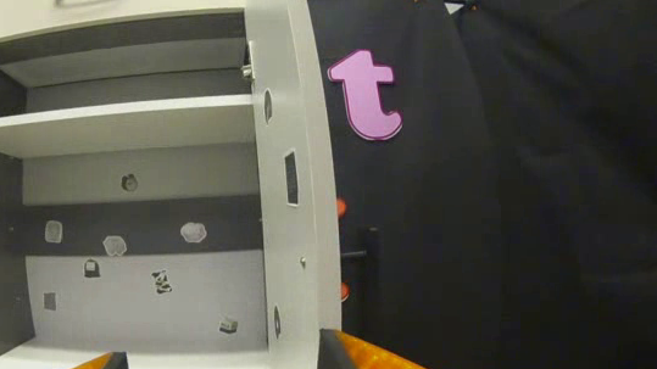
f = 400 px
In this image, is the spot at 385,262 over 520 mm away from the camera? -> Yes.
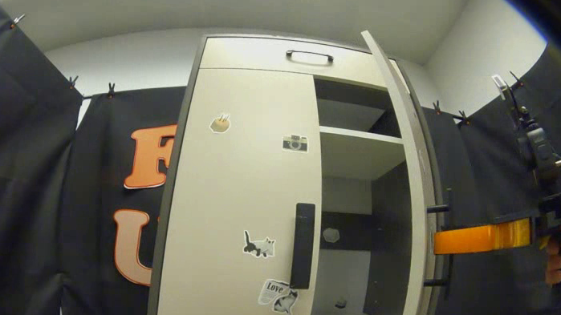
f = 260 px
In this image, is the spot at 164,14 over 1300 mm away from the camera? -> Yes.
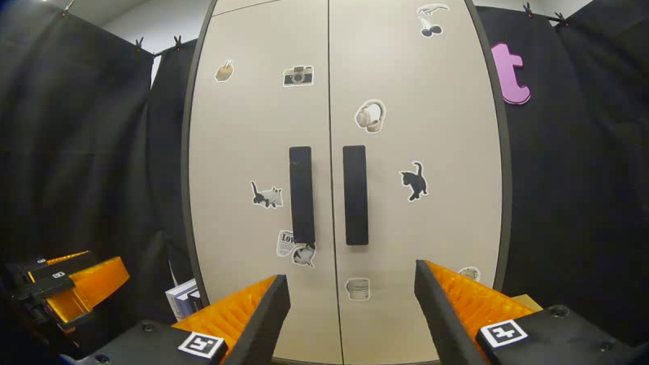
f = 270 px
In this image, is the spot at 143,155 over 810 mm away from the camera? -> Yes.
